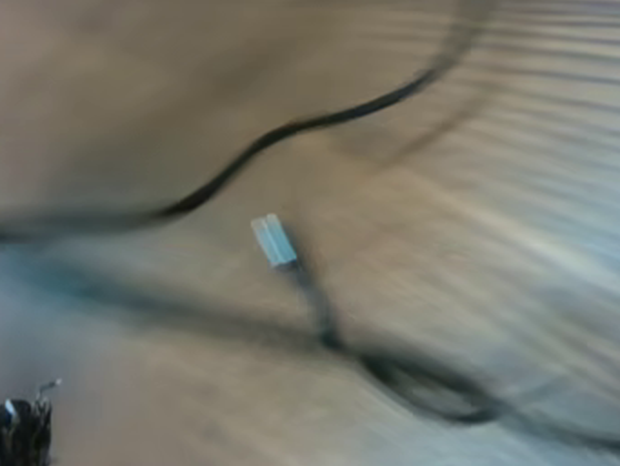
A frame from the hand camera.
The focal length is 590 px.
depth at the spot at pixel 470,88: 26 centimetres
viewer distance to the spot at pixel 580,310: 23 centimetres
farther object (the spot at pixel 379,439 | the spot at pixel 531,99): The spot at pixel 379,439
which nearer the spot at pixel 144,264 or the spot at pixel 555,354: The spot at pixel 555,354
straight-line distance the spot at pixel 580,310 to the spot at pixel 379,439: 12 centimetres
